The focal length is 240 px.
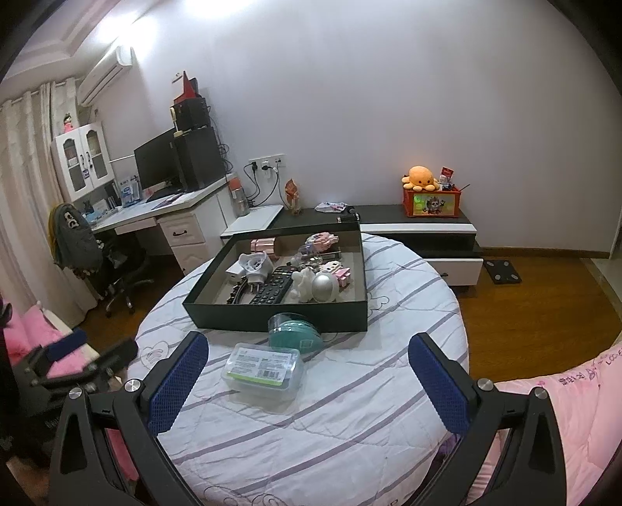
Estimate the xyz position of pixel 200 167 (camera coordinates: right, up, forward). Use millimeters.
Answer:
(-641, 600, 1258)

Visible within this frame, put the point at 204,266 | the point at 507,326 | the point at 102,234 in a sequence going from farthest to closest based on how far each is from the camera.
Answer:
the point at 102,234
the point at 507,326
the point at 204,266

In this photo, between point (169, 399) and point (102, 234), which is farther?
point (102, 234)

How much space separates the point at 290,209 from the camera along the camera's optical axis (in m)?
1.598

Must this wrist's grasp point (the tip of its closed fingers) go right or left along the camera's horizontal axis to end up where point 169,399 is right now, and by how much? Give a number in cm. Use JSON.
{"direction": "left", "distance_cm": 5.2}

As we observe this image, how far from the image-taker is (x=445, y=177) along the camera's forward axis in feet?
3.966

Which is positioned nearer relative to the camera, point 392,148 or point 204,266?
point 204,266

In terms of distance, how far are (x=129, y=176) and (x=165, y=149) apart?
0.806 meters

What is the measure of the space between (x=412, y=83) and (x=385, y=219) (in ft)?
2.832

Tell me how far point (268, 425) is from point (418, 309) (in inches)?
10.04

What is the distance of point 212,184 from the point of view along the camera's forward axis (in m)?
1.337

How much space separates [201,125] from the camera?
1.199 meters

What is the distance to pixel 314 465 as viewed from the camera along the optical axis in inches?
6.85

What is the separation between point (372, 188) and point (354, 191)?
0.385 feet

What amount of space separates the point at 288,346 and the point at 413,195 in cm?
118.6

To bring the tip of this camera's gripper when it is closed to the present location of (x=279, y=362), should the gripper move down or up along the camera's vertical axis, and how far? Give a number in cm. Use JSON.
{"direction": "down", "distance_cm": 7.4}

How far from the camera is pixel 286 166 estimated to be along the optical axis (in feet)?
4.771

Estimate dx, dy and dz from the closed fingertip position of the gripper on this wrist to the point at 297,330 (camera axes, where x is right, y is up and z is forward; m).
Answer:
(-0.012, -0.040, 0.153)

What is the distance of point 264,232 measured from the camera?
0.513 m

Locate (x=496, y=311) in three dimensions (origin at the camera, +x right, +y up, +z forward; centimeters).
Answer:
(108.9, -25.4, 104.2)

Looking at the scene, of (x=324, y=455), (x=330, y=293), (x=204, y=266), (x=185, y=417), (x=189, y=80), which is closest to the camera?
(x=324, y=455)

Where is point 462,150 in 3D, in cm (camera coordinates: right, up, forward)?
(96.7, 72.3, 112.6)

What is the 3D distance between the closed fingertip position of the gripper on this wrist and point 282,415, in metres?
0.165

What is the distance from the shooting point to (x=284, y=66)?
1068mm

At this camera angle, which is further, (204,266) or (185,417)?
(204,266)

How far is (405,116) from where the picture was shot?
1120 mm

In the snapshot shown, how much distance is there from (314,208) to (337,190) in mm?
199
